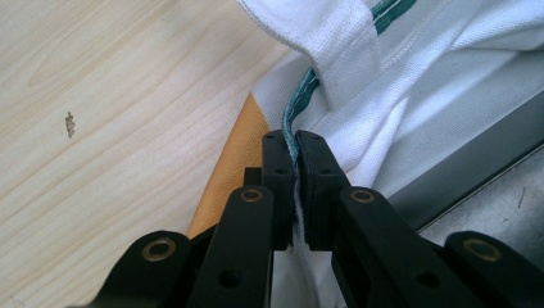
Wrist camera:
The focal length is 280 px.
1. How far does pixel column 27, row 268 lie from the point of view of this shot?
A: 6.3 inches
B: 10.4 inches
A
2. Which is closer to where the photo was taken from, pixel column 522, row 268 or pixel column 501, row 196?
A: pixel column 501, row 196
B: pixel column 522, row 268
B
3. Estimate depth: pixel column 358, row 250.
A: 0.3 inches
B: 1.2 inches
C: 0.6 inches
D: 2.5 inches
D
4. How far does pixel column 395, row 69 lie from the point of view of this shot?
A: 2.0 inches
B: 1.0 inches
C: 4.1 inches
C
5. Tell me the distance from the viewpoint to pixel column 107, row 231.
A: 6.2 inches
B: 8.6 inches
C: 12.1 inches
A
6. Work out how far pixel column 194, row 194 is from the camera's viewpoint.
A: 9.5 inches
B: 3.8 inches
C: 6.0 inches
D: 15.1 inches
C
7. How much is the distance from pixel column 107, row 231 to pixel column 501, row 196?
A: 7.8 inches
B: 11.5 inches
A
